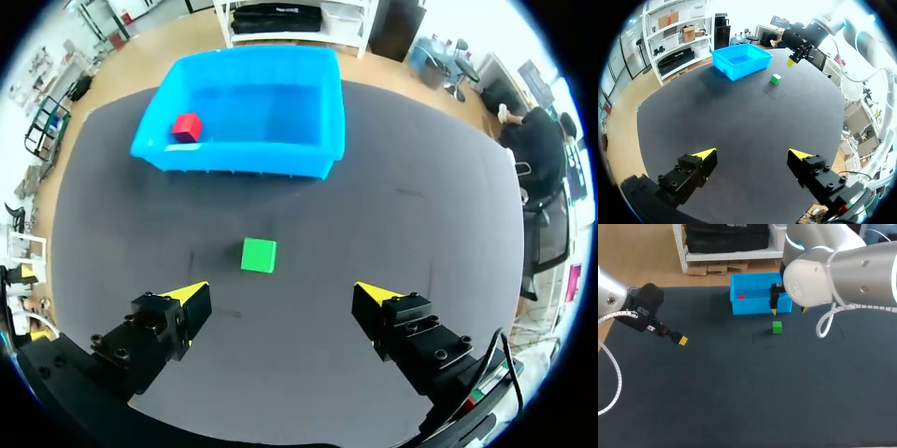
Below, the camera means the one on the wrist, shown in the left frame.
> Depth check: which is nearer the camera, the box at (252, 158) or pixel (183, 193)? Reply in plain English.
Of the two, the box at (252, 158) and pixel (183, 193), the one nearest the camera is the box at (252, 158).
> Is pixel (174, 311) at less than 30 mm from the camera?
no
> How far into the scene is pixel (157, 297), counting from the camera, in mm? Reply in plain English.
The range from the camera to pixel (157, 297) is 67 mm.
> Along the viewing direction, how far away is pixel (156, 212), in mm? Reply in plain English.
Pixel (156, 212) is at a depth of 225 mm.
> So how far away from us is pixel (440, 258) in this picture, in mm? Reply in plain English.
Pixel (440, 258) has a depth from the camera of 204 mm.
